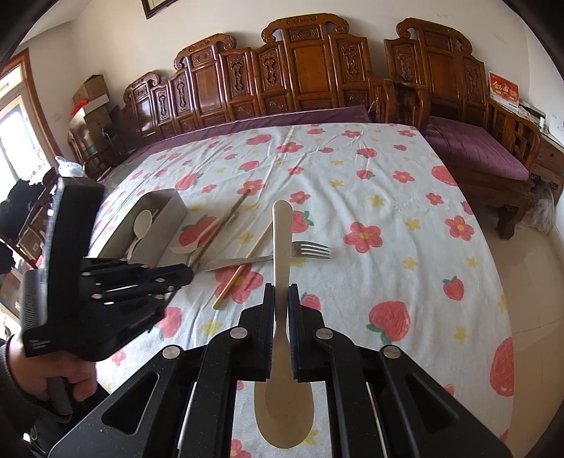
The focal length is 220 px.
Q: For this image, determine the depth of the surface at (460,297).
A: approx. 0.191 m
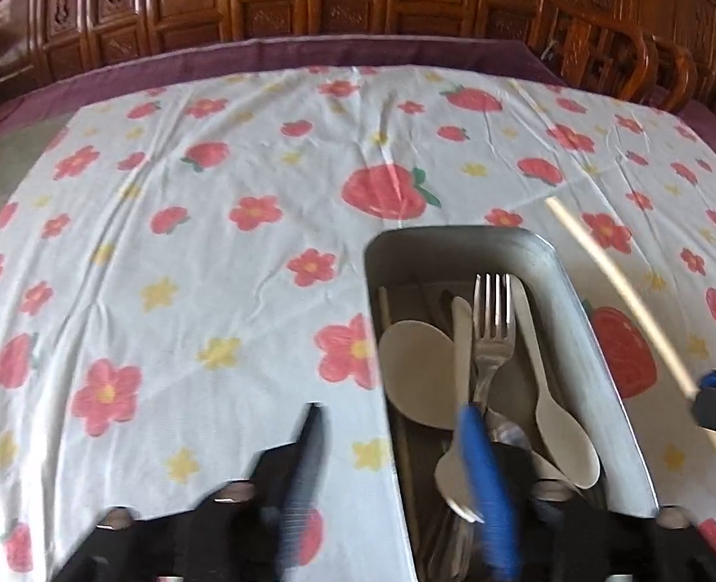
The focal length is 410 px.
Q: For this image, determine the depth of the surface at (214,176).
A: approx. 0.367 m
